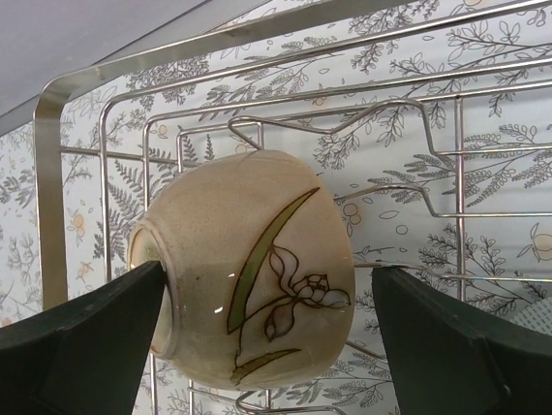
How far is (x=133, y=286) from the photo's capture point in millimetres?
116

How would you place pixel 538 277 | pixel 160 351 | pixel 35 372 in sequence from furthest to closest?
1. pixel 538 277
2. pixel 160 351
3. pixel 35 372

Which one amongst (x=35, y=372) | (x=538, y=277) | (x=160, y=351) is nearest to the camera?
(x=35, y=372)

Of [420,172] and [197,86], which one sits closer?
[420,172]

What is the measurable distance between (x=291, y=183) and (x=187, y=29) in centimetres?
20.0

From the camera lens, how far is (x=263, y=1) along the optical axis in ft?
0.852

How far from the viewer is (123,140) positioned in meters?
0.315

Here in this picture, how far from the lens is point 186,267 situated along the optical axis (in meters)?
0.137

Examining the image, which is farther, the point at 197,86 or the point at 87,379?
the point at 197,86

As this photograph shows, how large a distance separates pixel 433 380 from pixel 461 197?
5.46 inches

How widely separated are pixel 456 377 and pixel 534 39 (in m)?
0.187

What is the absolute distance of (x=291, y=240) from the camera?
0.139 meters

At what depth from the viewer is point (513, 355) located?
6.2cm

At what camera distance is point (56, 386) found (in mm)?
74

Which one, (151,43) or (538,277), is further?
(151,43)

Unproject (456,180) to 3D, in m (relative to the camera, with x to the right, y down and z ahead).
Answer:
(0.098, -0.014, 0.208)

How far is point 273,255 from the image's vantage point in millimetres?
136

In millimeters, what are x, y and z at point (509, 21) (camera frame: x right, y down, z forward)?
(119, -95, 197)

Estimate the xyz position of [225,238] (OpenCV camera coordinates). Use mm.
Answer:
(-18, 11, 136)

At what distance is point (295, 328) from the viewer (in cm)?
13.9

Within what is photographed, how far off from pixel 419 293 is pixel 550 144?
0.138 metres

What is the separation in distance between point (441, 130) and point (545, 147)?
5.0 centimetres

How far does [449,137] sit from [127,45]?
27.2 cm
